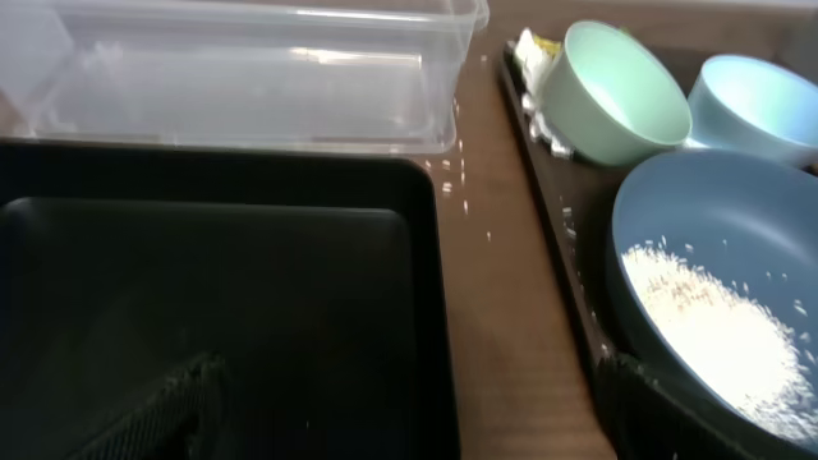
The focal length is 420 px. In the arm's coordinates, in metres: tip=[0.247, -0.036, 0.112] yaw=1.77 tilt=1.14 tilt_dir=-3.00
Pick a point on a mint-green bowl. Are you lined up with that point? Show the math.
Mint-green bowl: at (640, 119)
Where the gripper would land if lowered straight down: below the picture
Offset right in the picture ≈ 0.203 m
Offset up in the picture ≈ 0.258 m
Picture right, in the arm's axes = (cos(yaw), sin(yaw)) = (cos(1.77), sin(1.77)) = (-0.198, 0.980)
Picture up, in the arm's axes = (-sin(yaw), cos(yaw)) = (-0.980, -0.198)
Move = offset right * picture right + offset up * picture up = 0.203 * (-0.198, 0.980) + 0.258 * (-0.980, -0.198) = (-0.293, 0.148) m
Target = tip + move = (0.247, -0.036) + (-0.293, 0.148) = (-0.046, 0.112) m
Length of the move = sqrt((-0.293)^2 + 0.148^2) = 0.328 m
Lined up (within 0.02 m)? 0.328 >= 0.02, so no
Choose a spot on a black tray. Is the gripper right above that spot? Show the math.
Black tray: at (253, 257)
Where the gripper would land if lowered straight down: below the picture
Offset right in the picture ≈ -0.079 m
Offset up in the picture ≈ 0.107 m
Picture right, in the arm's axes = (cos(yaw), sin(yaw)) = (cos(1.77), sin(1.77)) = (-0.198, 0.980)
Picture up, in the arm's axes = (-sin(yaw), cos(yaw)) = (-0.980, -0.198)
Move = offset right * picture right + offset up * picture up = -0.079 * (-0.198, 0.980) + 0.107 * (-0.980, -0.198) = (-0.089, -0.099) m
Target = tip + move = (0.247, -0.036) + (-0.089, -0.099) = (0.158, -0.135) m
Length of the move = sqrt((-0.089)^2 + (-0.099)^2) = 0.133 m
Lined up (within 0.02 m)? 0.133 >= 0.02, so no
